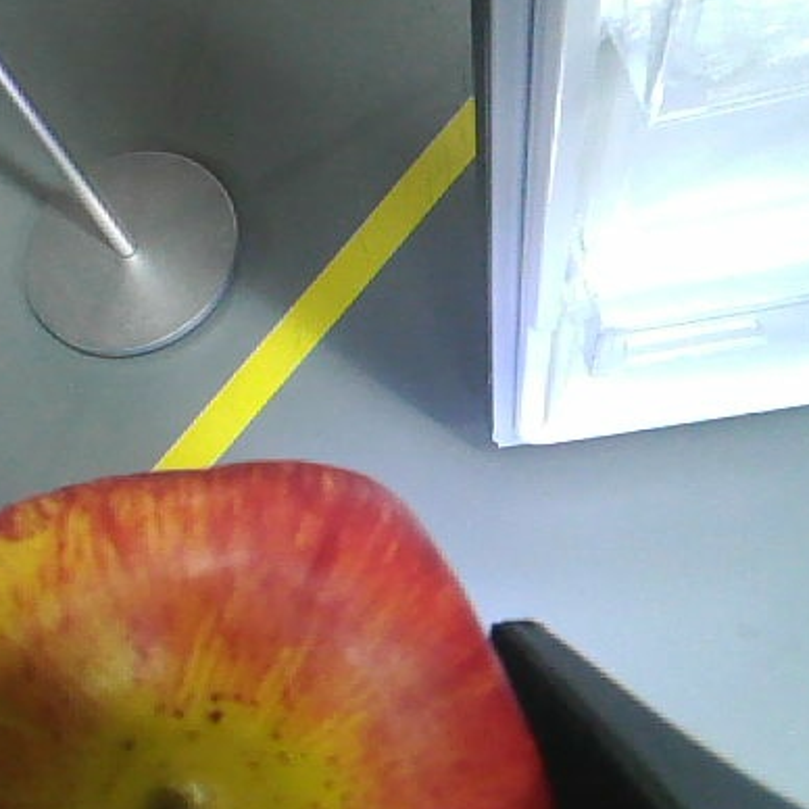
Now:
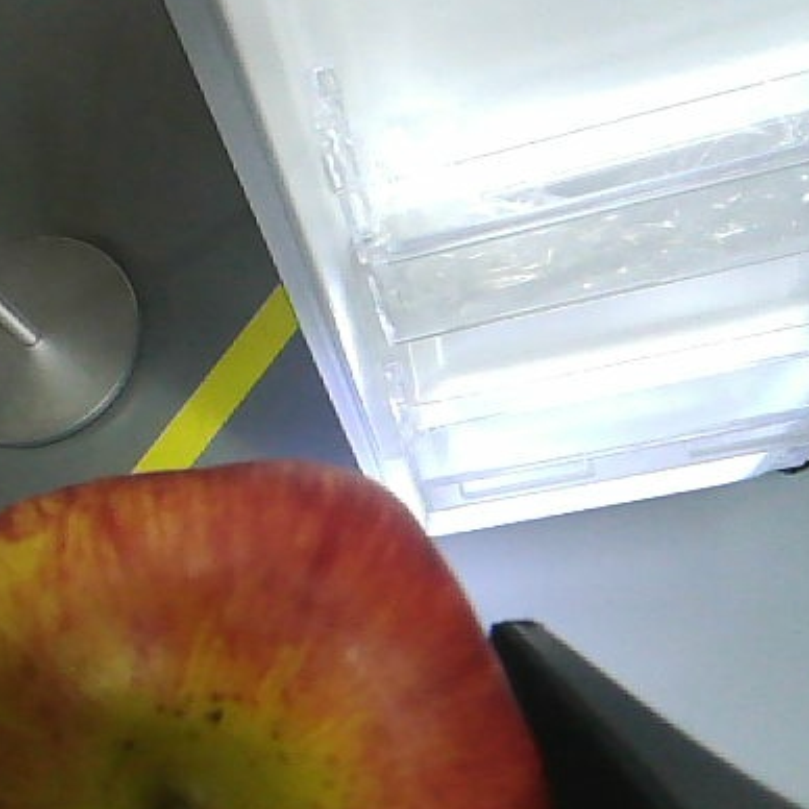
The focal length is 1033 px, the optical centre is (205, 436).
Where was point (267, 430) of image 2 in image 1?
[364, 347]
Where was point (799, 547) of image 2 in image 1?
out of view
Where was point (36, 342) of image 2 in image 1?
[132, 255]
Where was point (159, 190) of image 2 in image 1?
[260, 110]
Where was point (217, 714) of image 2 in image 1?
moved
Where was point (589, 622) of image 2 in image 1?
[690, 541]
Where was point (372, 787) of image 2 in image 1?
moved
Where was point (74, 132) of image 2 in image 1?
[174, 51]
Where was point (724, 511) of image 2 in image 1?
out of view
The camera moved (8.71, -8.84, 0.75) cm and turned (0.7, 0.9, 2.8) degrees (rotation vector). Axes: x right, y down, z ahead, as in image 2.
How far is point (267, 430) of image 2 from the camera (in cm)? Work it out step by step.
In image 1: (364, 347)
Lens distortion: small
Without the rotation = (364, 347) rotated by (-0.7, -0.9, -2.8) degrees = (343, 353)
Parallax in y = 353 - 430 = -77 px
Pixels from centre = 353 - 436 = -83 px
Depth = (focal length × move down - pixels from centre × move ahead) / parallax = (1033 × (-8.84) - (-83) × 0.75) / (-77) = (-9131.72 - (-62.25)) / (-77) = -9069.47 / (-77) = 117.8 cm
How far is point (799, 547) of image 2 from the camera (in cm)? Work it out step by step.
In image 1: out of view, so can't triangulate
Estimated depth ≈ 97.3 cm
